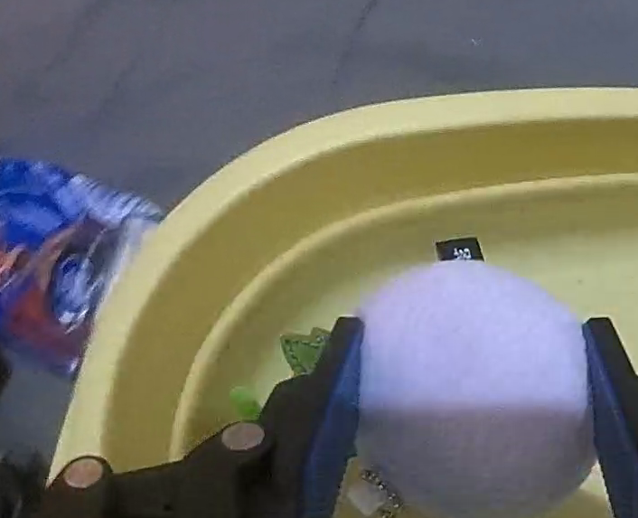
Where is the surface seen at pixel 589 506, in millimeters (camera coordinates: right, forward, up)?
(68, 126, -71)

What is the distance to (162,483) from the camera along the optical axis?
0.08 metres

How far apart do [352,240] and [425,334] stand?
4.0 cm

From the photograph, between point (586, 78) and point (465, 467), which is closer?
point (465, 467)

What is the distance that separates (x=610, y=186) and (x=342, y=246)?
7.8cm

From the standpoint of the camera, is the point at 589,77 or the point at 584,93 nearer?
the point at 584,93

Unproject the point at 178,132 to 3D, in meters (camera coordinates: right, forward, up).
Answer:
(-0.048, 0.174, 0.040)

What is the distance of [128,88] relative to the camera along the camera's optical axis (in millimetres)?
183

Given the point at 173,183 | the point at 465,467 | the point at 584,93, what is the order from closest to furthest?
the point at 465,467 → the point at 584,93 → the point at 173,183

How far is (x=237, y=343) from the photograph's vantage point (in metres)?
0.14

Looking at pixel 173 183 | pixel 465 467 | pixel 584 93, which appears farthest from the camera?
pixel 173 183

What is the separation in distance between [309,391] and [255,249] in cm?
5.0

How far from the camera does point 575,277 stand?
5.76 inches

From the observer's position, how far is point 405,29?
7.28 inches

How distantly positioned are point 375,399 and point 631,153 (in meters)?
0.10

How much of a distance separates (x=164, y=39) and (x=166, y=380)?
0.13 metres

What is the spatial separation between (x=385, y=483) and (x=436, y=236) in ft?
0.22

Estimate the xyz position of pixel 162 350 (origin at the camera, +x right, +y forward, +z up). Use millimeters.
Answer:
(-38, 126, -22)

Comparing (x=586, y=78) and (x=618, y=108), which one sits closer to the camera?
(x=618, y=108)

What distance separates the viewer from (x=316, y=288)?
0.14 metres

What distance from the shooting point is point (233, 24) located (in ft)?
0.62

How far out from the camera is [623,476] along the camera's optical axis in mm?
74

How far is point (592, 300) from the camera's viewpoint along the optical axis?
0.14m
